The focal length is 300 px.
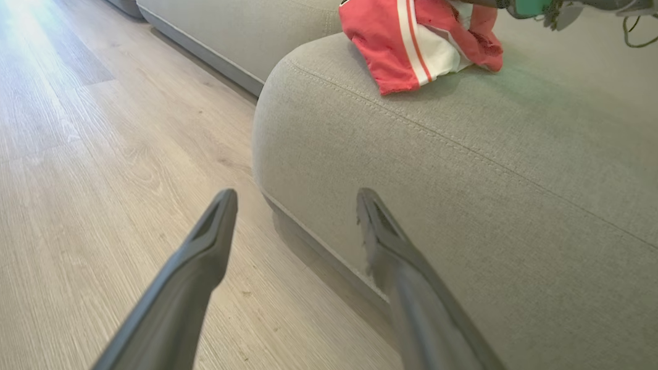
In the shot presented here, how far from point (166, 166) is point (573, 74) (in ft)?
2.509

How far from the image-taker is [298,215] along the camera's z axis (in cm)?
46.7

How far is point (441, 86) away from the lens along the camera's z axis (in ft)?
1.117

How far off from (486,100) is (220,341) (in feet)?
1.560

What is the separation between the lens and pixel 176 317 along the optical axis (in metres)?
0.064

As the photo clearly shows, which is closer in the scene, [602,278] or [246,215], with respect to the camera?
[602,278]

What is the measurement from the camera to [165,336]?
60 mm

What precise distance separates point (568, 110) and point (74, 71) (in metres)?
1.324

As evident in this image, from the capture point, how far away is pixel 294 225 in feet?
1.643

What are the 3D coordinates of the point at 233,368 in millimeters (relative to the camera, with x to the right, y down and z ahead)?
(-134, 257, 426)

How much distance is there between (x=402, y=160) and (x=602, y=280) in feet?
0.615

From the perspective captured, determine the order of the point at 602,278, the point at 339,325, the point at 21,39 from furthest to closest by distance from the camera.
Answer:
the point at 21,39 > the point at 339,325 > the point at 602,278

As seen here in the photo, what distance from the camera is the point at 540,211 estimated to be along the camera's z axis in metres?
0.271

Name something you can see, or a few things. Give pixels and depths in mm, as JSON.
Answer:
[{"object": "grey seat", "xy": [467, 195], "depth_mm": 292}]

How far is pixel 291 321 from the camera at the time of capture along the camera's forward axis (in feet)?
1.600

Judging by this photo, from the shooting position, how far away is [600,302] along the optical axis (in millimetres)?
260

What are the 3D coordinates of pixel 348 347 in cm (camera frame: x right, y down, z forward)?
(2.8, 24.6, 47.7)

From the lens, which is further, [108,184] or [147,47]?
[147,47]
